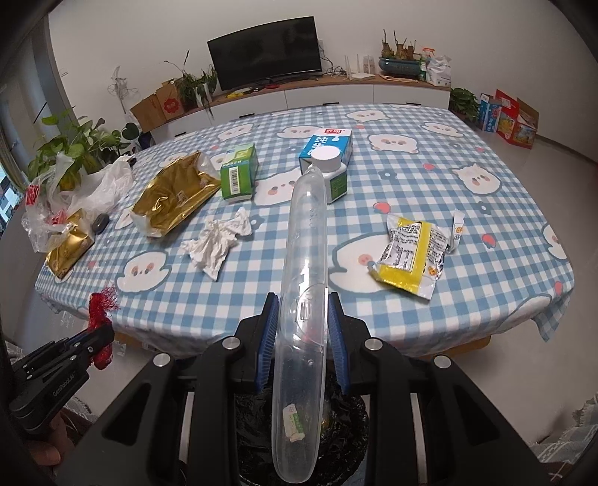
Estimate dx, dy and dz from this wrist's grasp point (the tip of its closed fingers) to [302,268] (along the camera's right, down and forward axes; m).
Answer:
(-0.003, -0.021, 0.009)

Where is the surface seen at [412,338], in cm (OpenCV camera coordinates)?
(10.4, 9.3, 19.3)

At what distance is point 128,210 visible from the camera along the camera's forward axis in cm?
40.9

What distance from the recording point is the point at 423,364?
0.070 metres

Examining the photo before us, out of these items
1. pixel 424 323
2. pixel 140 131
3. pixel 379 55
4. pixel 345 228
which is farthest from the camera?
pixel 140 131

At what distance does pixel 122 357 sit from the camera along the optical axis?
64.5 centimetres

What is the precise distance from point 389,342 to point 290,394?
132 millimetres

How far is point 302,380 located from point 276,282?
0.493 ft

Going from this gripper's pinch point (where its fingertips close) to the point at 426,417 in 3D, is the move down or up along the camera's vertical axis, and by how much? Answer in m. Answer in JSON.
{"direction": "down", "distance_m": 0.022}

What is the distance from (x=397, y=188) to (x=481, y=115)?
194.2cm

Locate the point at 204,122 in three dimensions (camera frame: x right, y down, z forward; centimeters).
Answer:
(-73.3, -88.5, 140.4)

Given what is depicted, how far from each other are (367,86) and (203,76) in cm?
119.6

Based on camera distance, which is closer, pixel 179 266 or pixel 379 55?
pixel 179 266

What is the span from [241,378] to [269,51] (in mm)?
1704

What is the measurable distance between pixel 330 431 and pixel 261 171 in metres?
0.622

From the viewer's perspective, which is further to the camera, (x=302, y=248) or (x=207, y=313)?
(x=207, y=313)

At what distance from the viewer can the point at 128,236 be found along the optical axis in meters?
0.348

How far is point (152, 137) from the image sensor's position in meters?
1.470

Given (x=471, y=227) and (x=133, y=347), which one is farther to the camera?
(x=133, y=347)

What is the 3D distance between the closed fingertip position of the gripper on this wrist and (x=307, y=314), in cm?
0.6

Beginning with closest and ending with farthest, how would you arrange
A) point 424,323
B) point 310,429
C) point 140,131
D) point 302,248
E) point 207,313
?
1. point 310,429
2. point 302,248
3. point 424,323
4. point 207,313
5. point 140,131

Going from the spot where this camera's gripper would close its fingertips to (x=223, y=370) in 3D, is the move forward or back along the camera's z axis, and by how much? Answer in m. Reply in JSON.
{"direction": "back", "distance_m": 0.067}

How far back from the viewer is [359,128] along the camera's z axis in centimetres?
45.6

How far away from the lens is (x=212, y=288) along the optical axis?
0.837 ft

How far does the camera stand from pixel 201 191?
1.205 feet

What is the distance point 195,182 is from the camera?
35.8 cm

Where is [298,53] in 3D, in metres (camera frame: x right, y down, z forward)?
(-0.045, -1.258, 1.141)
